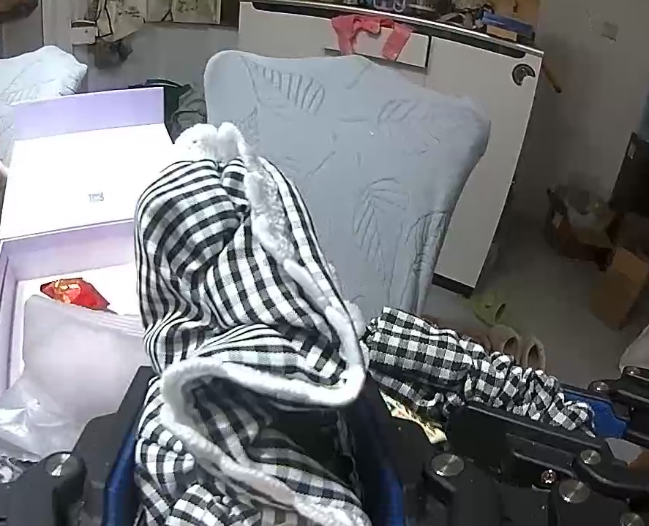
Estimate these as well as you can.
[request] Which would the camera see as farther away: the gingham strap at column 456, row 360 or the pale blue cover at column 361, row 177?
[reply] pale blue cover
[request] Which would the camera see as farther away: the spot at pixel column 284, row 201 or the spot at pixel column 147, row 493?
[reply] spot at pixel column 284, row 201
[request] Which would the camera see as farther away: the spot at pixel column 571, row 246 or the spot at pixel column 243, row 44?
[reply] spot at pixel column 571, row 246
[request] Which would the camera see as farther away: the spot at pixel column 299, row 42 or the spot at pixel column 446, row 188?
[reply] spot at pixel column 299, row 42
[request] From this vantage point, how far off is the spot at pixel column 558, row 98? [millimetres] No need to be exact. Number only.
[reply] 2120
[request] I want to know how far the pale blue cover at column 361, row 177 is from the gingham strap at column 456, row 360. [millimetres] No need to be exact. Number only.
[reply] 527
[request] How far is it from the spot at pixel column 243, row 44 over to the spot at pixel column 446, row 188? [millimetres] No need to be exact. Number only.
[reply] 1408
